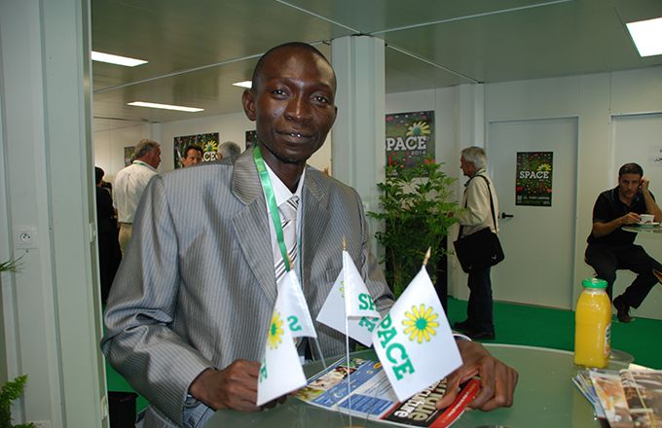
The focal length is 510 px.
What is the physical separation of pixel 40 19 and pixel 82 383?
5.46 ft

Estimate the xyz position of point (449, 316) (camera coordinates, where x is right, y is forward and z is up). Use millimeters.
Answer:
(1288, 5562, -1119)

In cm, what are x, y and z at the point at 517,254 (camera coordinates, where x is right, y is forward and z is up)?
(229, 627, -50)

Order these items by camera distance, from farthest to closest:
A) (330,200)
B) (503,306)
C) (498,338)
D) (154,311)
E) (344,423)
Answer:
(503,306) → (498,338) → (330,200) → (154,311) → (344,423)

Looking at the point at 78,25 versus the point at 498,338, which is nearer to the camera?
the point at 78,25

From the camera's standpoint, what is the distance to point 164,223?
1104 mm

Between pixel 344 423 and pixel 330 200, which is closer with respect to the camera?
pixel 344 423

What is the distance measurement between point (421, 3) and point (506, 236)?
3.71 m

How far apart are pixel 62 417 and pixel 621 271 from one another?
552cm

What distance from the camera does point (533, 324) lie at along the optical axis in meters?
5.31

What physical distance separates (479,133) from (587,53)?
5.63 ft

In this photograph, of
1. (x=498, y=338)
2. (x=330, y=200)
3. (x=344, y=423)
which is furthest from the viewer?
(x=498, y=338)

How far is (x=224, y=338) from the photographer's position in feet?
3.62

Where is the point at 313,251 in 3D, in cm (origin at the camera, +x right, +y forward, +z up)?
(-4, 127, -9)

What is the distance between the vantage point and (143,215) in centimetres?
112

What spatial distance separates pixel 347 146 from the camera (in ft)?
14.0

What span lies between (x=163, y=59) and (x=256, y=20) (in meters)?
1.69

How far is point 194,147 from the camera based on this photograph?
6355 mm

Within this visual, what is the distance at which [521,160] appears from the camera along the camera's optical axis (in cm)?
621

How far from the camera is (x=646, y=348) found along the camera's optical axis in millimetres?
4488

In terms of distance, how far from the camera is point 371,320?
1.07 meters

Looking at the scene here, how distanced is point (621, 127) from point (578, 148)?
0.47 meters

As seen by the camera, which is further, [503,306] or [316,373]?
[503,306]
